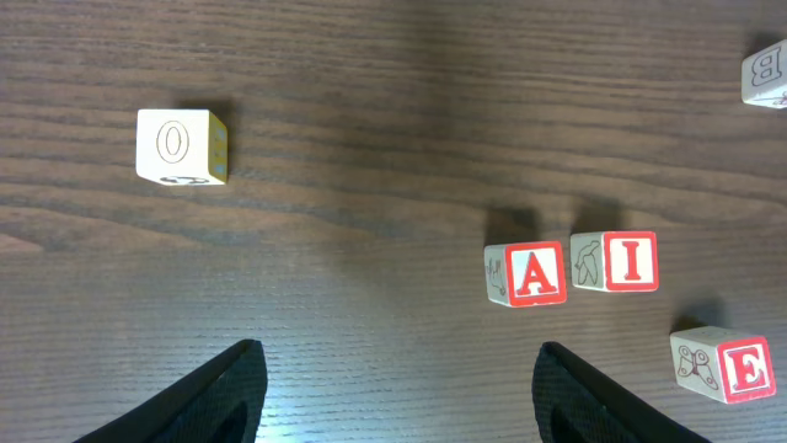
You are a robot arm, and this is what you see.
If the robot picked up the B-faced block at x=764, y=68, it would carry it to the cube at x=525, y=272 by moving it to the left in the frame.
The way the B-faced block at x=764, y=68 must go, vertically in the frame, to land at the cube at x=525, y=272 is down.
